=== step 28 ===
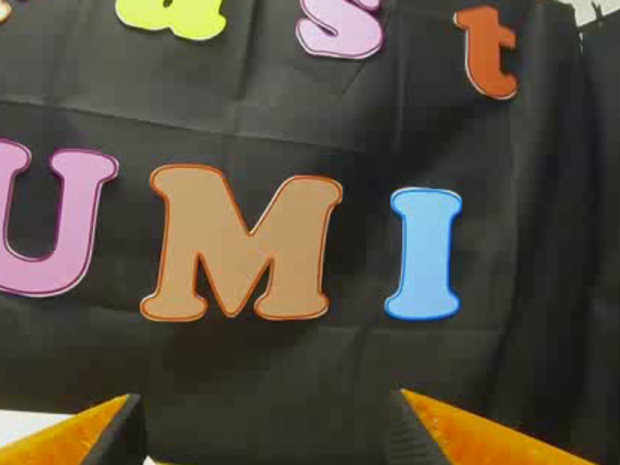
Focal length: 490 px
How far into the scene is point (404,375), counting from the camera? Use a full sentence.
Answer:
In camera coordinates, point (404,375) has a depth of 0.834 metres.
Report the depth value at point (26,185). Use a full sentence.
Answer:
In this image, the depth of point (26,185) is roughly 0.678 metres.
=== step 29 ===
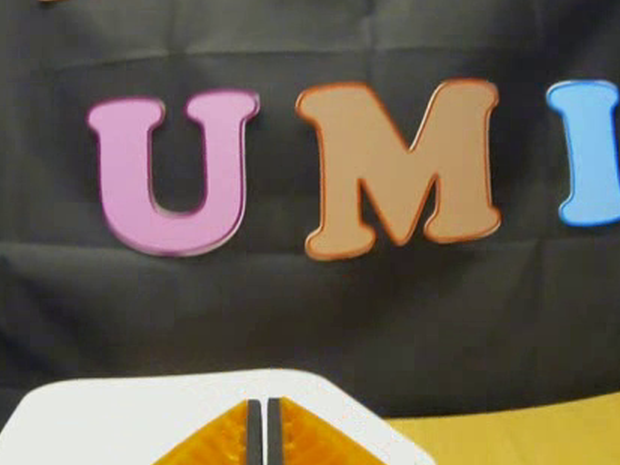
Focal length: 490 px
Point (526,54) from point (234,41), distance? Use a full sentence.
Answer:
Point (526,54) and point (234,41) sit about 0.491 metres from each other.
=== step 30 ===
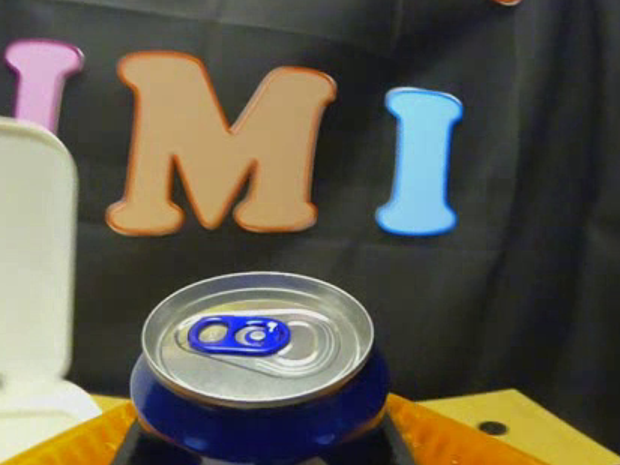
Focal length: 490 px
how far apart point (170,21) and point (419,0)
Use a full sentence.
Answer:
In the real scene, point (170,21) and point (419,0) are separated by 0.434 metres, point to point.
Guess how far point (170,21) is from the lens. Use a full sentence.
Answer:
From the viewpoint of this photo, point (170,21) is 0.603 metres away.
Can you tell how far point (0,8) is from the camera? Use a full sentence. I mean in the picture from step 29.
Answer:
The distance from the camera to point (0,8) comes out to 0.704 metres.
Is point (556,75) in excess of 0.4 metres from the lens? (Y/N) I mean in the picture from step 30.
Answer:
Y.
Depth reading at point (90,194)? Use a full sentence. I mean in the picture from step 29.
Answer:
In camera coordinates, point (90,194) has a depth of 0.730 metres.
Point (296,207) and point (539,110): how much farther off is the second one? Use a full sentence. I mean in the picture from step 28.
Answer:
The front-to-back separation from point (296,207) back to point (539,110) is 0.125 metres.
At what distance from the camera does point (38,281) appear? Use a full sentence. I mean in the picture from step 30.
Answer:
The distance from the camera to point (38,281) is 0.231 metres.
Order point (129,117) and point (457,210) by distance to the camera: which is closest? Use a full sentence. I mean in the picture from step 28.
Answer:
When point (129,117) and point (457,210) are compared by distance to the camera, the closer is point (129,117).
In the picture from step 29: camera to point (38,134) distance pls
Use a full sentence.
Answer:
From where the picture was taken, point (38,134) is about 0.723 metres away.
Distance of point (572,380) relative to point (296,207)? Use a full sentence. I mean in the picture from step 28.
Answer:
The estimated distance from point (572,380) to point (296,207) is 0.671 metres.
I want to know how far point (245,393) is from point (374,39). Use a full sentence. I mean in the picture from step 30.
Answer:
From point (245,393) to point (374,39) it is 0.741 metres.
